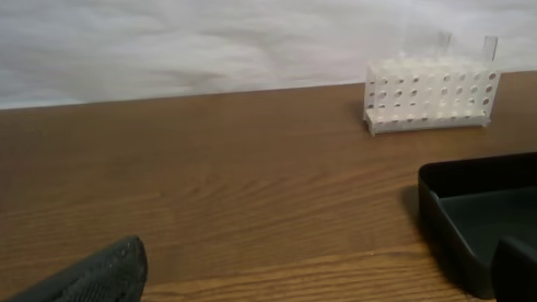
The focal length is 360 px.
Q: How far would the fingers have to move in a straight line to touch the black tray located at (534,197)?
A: about 0.369 m
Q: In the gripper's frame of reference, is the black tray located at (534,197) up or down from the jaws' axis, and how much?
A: down: 0.161 m
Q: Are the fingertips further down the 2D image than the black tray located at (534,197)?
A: yes
